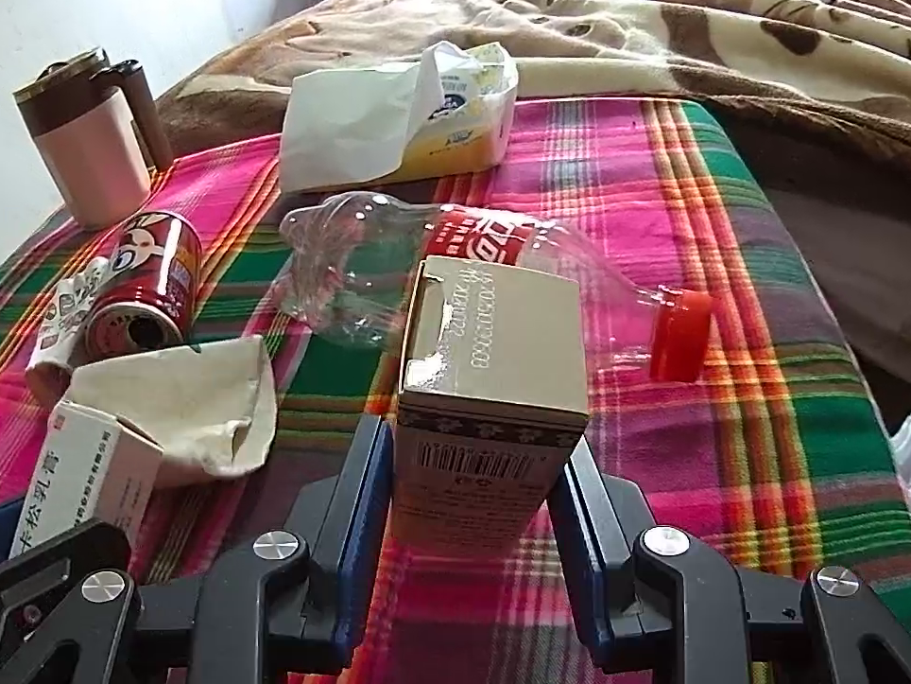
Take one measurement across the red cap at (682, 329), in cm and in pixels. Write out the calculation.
Actual size ~ 2.9 cm
Edges: (673, 382), (689, 290)
Size in the image = sqrt((689 - 673)**2 + (382 - 290)**2) = 93 px
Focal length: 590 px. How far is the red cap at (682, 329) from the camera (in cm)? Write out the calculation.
Depth = focal length * actual size / size in the image = 590 * 2.9 / 93 = 18.4 cm
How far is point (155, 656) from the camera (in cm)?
6.1
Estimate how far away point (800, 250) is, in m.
0.419
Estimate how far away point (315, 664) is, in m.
0.066
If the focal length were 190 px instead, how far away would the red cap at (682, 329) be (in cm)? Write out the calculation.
Depth = focal length * actual size / size in the image = 190 * 2.9 / 93 = 5.9 cm
